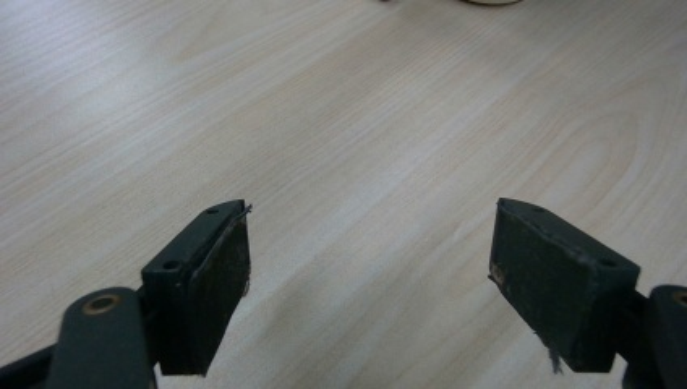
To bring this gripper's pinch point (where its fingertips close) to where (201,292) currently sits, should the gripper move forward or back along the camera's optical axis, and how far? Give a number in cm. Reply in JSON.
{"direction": "back", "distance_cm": 4.4}

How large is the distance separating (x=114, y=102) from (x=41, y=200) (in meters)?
0.056

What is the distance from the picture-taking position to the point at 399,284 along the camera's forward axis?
127 millimetres

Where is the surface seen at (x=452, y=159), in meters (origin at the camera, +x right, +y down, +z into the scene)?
(0.048, -0.015, 0.153)

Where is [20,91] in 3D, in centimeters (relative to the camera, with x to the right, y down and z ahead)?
(-16.5, -5.3, 17.8)

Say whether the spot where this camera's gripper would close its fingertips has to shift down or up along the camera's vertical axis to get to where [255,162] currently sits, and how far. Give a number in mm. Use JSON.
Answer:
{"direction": "up", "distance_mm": 21}

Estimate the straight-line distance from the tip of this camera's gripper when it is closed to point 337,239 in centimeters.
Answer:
2.7

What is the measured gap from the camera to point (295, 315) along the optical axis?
0.123 meters

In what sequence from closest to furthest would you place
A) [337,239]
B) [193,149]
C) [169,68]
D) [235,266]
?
1. [235,266]
2. [337,239]
3. [193,149]
4. [169,68]

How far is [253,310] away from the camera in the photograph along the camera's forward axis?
0.406ft

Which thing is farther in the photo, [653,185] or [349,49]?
[349,49]

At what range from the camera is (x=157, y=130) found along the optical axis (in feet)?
0.538

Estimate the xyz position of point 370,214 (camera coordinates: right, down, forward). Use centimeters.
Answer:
(1.1, 0.8, 14.1)

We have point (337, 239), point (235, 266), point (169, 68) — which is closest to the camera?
point (235, 266)

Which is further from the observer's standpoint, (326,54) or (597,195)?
(326,54)

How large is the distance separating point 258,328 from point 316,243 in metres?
0.036

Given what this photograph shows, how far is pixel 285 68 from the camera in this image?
0.183m

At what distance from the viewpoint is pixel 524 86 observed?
17.4cm

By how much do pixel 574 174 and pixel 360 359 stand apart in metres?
0.117

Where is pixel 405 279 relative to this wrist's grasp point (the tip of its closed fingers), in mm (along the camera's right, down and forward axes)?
(13, 23, 15)

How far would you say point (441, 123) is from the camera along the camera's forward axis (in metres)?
0.163

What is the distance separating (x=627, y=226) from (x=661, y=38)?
12.6 centimetres

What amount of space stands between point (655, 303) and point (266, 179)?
5.01 inches

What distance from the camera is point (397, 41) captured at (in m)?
0.192

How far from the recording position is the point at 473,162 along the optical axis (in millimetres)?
152

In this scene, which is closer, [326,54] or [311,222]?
[311,222]
